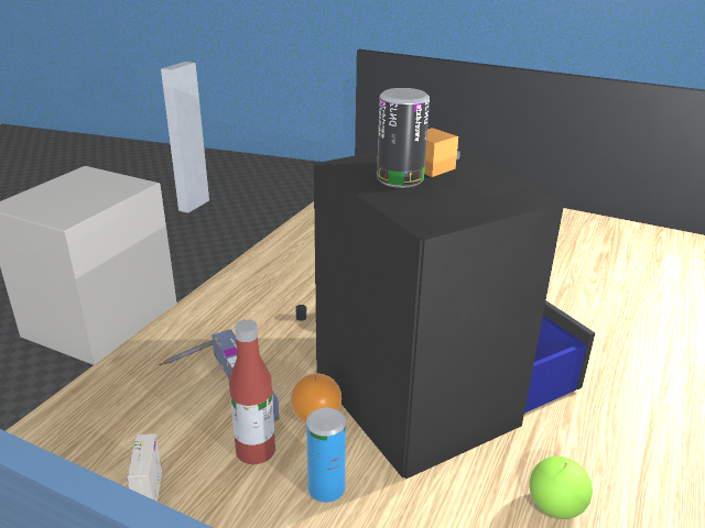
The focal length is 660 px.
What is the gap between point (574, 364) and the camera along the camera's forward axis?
1.088 meters

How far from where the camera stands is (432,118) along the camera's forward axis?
73.09 inches

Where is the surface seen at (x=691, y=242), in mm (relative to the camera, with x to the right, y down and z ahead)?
(841, -53, 1634)

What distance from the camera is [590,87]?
1.635 meters

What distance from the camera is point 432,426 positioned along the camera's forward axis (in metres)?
0.937

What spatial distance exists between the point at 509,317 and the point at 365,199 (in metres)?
0.262

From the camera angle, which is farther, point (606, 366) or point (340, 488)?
point (606, 366)

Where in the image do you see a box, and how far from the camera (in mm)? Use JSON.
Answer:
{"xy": [145, 466], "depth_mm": 878}

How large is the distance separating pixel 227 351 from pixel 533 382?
0.517 metres

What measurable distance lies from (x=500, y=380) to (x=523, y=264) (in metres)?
0.195

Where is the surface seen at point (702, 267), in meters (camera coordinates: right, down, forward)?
(0.809, 0.009, 1.523)

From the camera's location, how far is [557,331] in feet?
3.677

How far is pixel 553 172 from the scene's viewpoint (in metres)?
1.771

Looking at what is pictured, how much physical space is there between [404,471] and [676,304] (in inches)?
30.46

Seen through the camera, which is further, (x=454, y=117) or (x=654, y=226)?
(x=454, y=117)

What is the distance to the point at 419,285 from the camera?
31.56 inches

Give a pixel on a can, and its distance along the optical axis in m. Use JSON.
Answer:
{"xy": [326, 454], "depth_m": 0.872}

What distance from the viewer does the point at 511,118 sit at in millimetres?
1757

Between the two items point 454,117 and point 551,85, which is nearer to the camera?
point 551,85

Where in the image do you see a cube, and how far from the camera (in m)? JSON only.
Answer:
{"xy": [440, 152], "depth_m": 0.926}
